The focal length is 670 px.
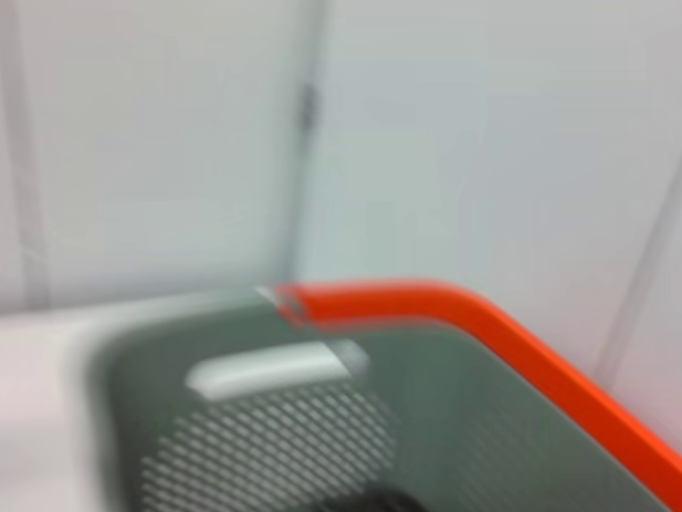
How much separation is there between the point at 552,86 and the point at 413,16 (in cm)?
16.0

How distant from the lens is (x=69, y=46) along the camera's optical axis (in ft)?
1.849

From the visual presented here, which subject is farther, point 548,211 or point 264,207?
point 264,207

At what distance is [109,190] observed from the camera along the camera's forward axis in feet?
2.120

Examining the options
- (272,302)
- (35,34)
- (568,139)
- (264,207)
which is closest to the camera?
(272,302)

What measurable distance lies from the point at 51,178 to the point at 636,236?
1.617ft

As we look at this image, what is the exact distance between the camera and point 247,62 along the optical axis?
24.84 inches

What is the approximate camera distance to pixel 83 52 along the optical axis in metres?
0.571

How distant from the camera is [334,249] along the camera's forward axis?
732 mm

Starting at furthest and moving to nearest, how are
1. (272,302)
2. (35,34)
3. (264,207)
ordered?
1. (264,207)
2. (35,34)
3. (272,302)

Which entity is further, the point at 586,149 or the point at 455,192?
the point at 455,192

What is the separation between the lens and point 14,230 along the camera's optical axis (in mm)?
630

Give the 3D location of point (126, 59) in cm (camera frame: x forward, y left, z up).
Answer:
(58.8, 18.5, 17.0)

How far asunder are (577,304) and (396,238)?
8.40 inches

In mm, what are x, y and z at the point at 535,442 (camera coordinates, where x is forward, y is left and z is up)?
(419, -122, -117)

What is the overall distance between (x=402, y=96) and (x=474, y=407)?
0.288 metres

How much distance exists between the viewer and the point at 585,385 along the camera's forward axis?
381 mm

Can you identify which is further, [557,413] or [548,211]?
[548,211]

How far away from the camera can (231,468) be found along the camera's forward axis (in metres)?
0.425

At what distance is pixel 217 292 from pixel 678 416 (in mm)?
490

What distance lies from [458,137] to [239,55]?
0.725 feet

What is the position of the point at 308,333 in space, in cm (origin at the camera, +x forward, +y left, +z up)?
(40.3, 1.9, -4.7)

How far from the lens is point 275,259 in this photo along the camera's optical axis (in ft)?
2.503
